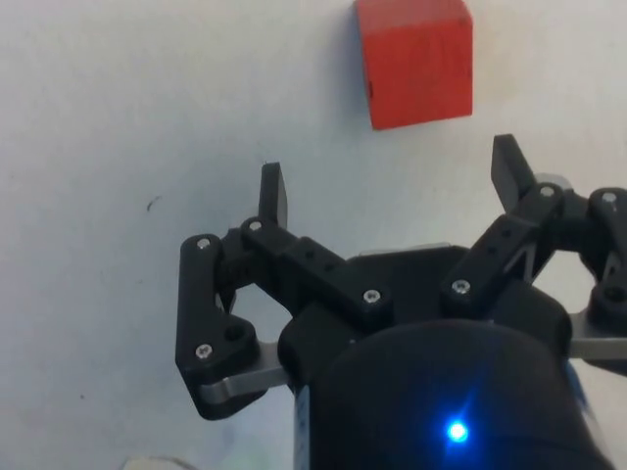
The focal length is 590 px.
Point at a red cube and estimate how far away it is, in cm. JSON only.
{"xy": [416, 61], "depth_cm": 27.3}
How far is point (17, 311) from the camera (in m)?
0.441
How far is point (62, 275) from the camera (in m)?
0.420
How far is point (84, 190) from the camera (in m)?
0.377
